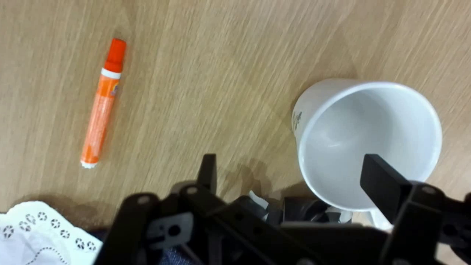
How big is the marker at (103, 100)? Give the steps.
Physical size ≈ 12.9 cm
Edge pixels: (86, 167), (119, 39)
Size in the image = √((119 − 86)² + (167 − 39)²) = 132 px
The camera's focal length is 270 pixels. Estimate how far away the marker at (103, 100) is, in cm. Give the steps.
Distance from the camera = focal length × physical size ÷ size in the image = 270 × 12.9 ÷ 132 = 26.4 cm
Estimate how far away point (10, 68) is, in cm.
24.9
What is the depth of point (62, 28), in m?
0.237
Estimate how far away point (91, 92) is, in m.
0.256
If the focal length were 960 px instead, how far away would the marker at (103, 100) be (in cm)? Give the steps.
Distance from the camera = focal length × physical size ÷ size in the image = 960 × 12.9 ÷ 132 = 93.8 cm
